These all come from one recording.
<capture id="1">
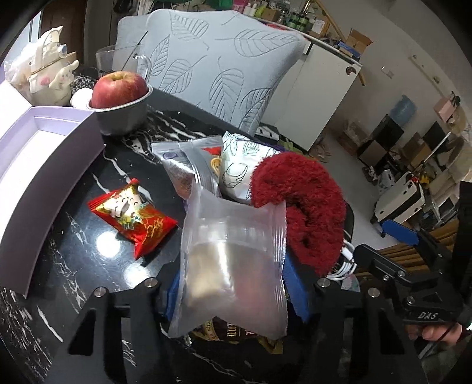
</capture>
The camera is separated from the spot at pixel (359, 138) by 1.898 metres.
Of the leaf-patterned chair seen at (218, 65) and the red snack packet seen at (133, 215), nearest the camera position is the red snack packet.
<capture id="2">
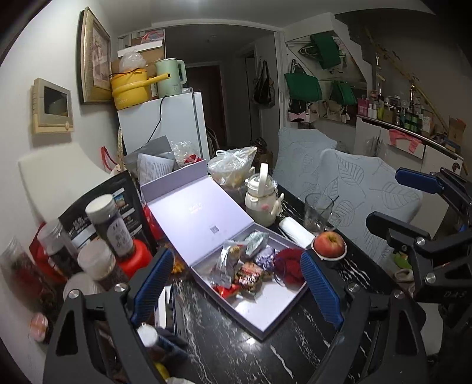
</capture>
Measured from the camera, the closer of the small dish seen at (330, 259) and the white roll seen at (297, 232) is the small dish.
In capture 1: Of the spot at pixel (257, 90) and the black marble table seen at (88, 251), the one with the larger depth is the spot at pixel (257, 90).
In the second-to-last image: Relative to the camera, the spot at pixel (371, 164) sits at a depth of 1.932 metres.
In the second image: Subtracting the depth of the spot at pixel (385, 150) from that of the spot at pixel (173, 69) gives -0.344 metres.
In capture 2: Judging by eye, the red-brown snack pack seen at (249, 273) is 0.380 metres from the camera.
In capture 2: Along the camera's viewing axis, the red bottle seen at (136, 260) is 0.295 metres out.
